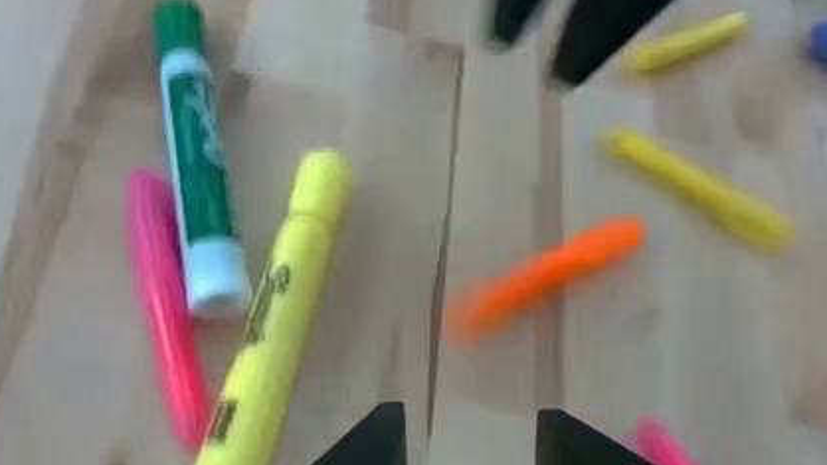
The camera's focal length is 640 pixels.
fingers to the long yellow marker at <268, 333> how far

0.09 metres, roughly.

